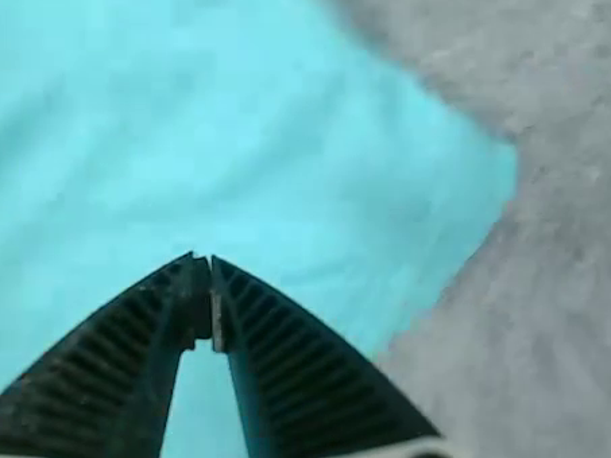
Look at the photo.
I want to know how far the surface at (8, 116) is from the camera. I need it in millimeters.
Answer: 179 millimeters
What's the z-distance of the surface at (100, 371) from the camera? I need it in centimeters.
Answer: 9.4 centimeters
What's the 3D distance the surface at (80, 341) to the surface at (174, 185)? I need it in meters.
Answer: 0.096 meters
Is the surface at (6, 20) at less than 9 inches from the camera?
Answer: yes
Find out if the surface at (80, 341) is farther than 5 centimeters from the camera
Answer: yes
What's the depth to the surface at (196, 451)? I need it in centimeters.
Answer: 22.6 centimeters
